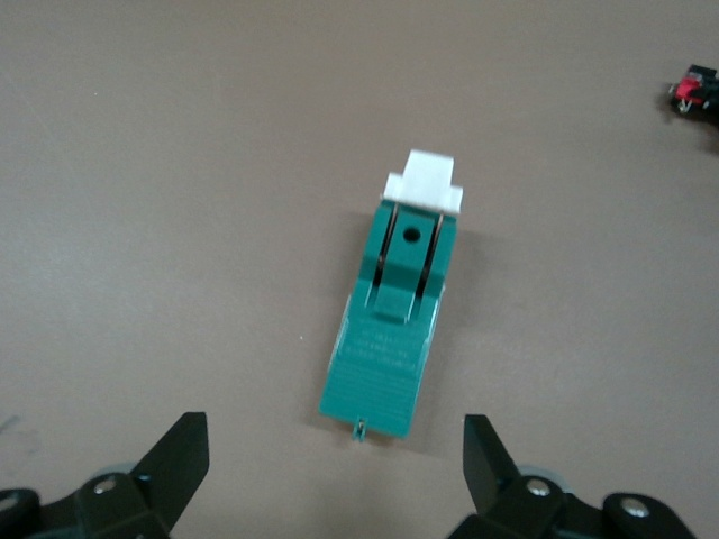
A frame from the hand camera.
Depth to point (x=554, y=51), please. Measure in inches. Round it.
12 in
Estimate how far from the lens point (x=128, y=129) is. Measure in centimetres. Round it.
29 cm
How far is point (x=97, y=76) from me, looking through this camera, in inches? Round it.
12 in
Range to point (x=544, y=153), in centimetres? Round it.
28 cm
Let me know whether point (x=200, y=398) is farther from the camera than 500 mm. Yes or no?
no
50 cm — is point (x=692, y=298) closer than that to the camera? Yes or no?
yes
